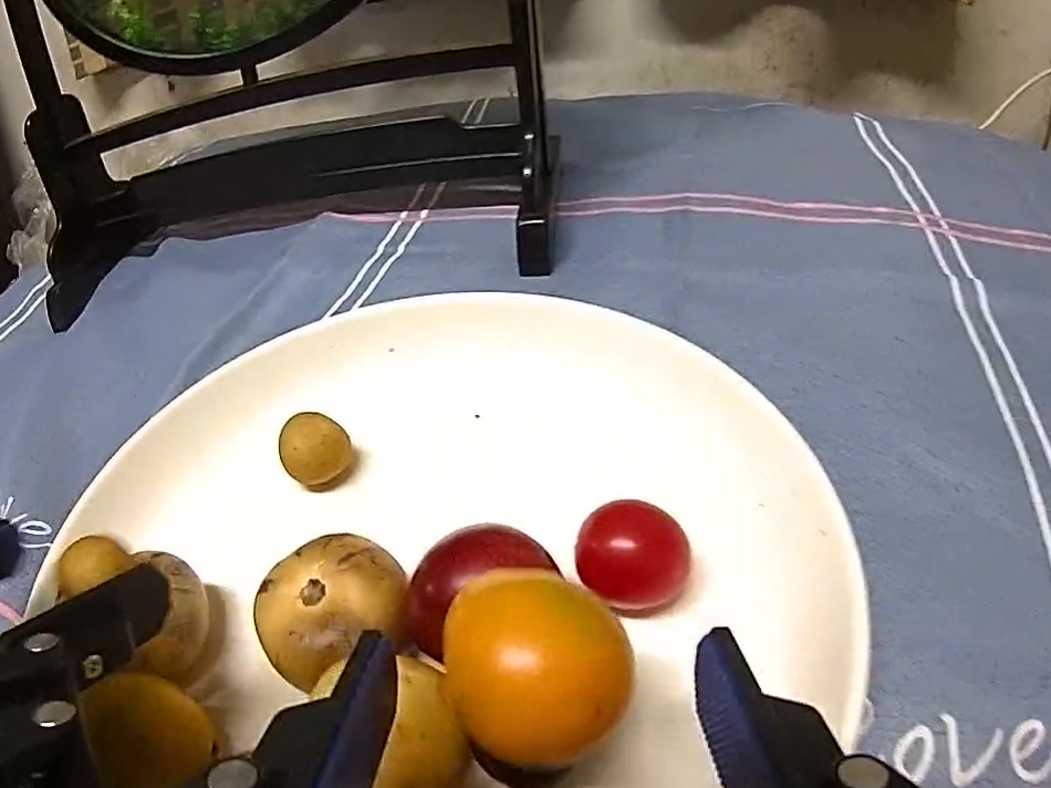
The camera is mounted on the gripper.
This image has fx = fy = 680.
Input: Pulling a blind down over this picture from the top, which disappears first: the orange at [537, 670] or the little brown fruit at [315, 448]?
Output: the little brown fruit
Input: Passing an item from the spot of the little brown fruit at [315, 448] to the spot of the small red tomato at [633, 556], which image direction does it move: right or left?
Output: right
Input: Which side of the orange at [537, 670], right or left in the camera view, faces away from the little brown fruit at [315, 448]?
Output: right
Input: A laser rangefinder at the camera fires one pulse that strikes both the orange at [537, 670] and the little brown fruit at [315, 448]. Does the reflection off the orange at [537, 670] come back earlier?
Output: yes
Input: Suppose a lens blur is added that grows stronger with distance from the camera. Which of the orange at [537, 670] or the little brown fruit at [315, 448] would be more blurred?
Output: the little brown fruit
